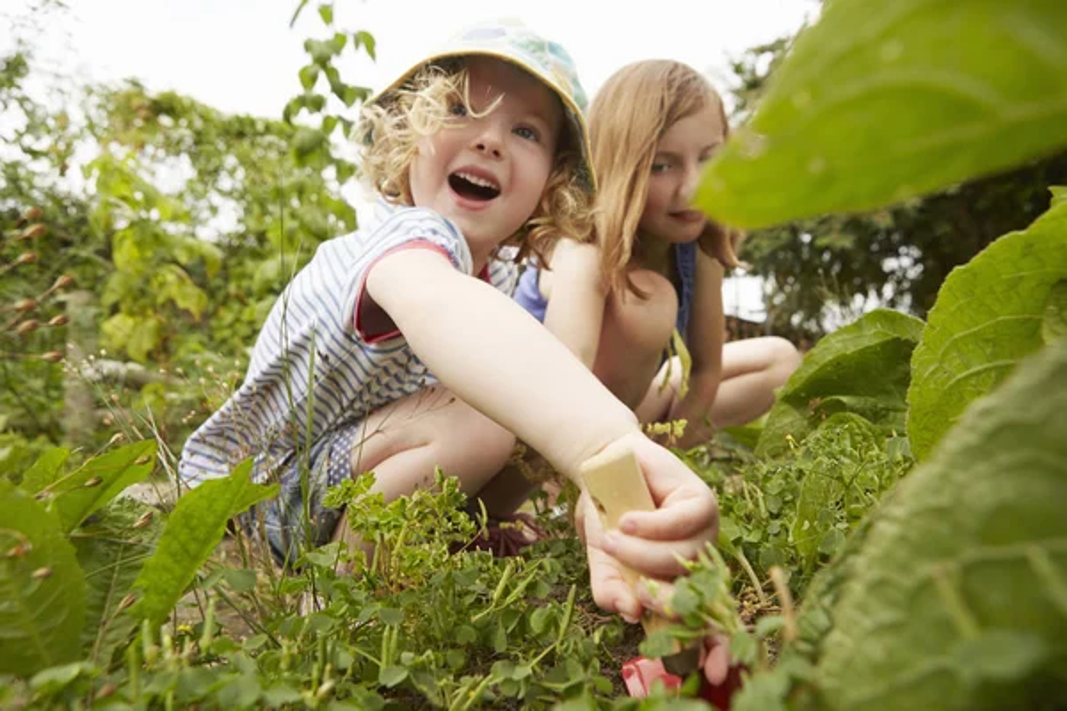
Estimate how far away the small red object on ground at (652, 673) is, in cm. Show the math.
Edges: (622, 679), (682, 679)
Actual size: about 2.3 cm
Apparent size = 682 - 622 = 60 px
Focal length: about 740 px
Distance from the camera = focal length * actual size / apparent size = 740 * 2.3 / 60 = 28.4 cm
